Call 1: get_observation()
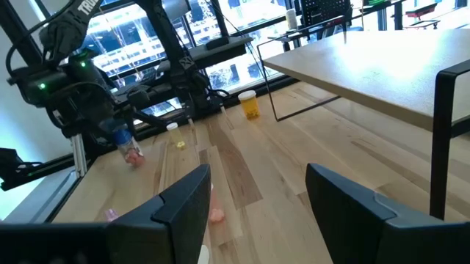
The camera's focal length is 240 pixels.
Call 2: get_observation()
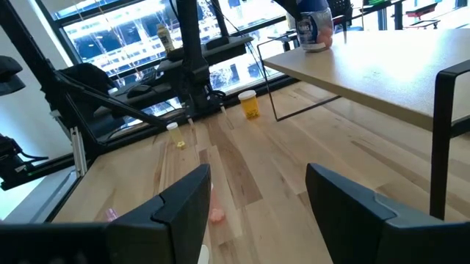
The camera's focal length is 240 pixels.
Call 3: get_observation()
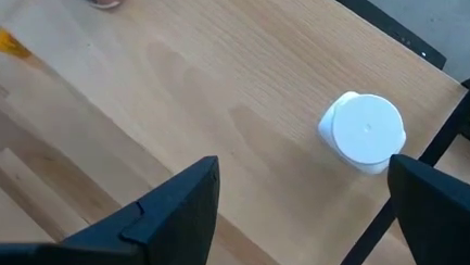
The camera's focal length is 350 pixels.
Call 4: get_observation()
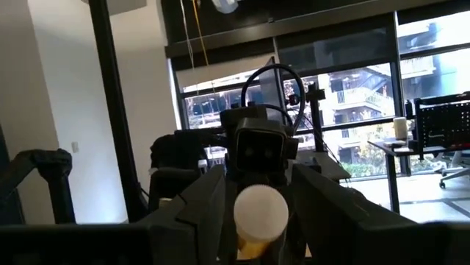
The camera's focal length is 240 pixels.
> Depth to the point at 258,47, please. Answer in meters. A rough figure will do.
3.55m
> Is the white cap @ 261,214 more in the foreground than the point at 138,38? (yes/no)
yes
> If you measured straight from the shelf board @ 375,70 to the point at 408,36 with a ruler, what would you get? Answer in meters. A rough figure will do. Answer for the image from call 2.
0.14m
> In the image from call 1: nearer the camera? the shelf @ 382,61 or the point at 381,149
the shelf @ 382,61
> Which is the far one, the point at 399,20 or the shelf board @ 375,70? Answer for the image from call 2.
the point at 399,20
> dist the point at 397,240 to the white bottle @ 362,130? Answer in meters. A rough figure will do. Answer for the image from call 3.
0.26m
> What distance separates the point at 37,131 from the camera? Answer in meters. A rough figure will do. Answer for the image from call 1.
2.56m
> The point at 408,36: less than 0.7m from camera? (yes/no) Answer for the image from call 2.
yes
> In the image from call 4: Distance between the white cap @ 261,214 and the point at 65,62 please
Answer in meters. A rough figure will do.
3.57m
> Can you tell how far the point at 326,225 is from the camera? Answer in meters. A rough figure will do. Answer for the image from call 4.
0.07m
